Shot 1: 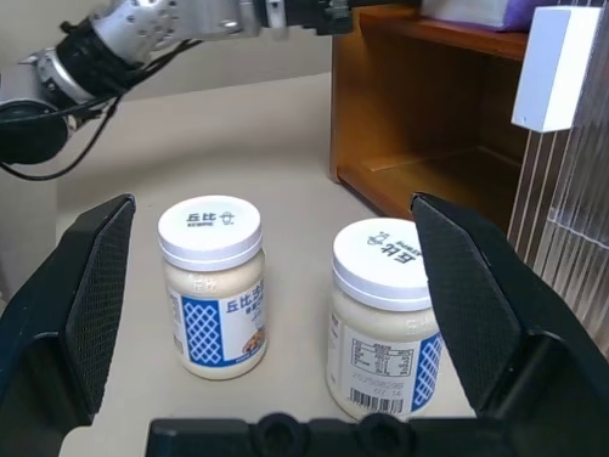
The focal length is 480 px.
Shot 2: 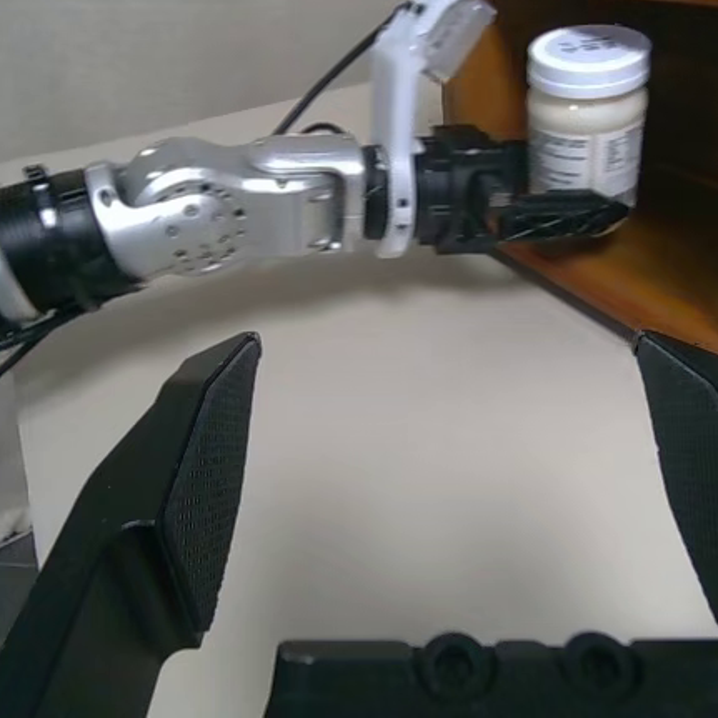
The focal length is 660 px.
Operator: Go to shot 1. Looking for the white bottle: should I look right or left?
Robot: left
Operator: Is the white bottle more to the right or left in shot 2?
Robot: right
